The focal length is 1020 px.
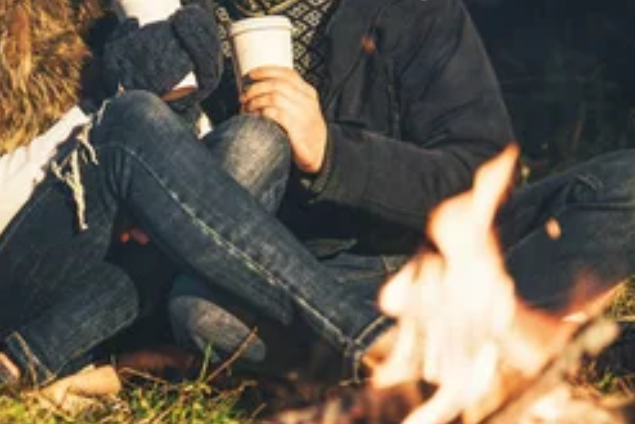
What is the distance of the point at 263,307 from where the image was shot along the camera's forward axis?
260 cm

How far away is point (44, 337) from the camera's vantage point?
2845 millimetres

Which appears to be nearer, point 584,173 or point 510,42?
point 584,173

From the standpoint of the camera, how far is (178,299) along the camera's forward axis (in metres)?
2.84

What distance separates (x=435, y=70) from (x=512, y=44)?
15.0 feet

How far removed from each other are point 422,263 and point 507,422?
26.1 inches

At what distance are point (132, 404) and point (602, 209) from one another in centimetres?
143

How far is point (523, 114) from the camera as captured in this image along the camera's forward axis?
640 cm

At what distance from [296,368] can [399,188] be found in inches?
26.8

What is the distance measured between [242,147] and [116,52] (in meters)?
0.45

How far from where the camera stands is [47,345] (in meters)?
2.84

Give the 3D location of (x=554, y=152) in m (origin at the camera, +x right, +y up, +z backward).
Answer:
(1.24, 0.31, -5.69)

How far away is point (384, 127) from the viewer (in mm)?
3489

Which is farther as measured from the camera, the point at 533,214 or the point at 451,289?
the point at 533,214

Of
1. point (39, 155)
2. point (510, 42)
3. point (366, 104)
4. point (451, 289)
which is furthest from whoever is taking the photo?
point (510, 42)

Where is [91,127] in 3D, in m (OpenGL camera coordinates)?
(-0.63, 0.24, -2.78)

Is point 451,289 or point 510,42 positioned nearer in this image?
point 451,289

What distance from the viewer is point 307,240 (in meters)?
3.47

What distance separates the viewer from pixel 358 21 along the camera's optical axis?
3400 mm

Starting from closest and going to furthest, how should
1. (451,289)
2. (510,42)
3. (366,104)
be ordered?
(451,289)
(366,104)
(510,42)

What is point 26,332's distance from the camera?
9.37 feet

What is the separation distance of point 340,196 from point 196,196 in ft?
1.91

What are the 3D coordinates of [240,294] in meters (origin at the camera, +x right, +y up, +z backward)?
(-0.20, -0.21, -2.61)
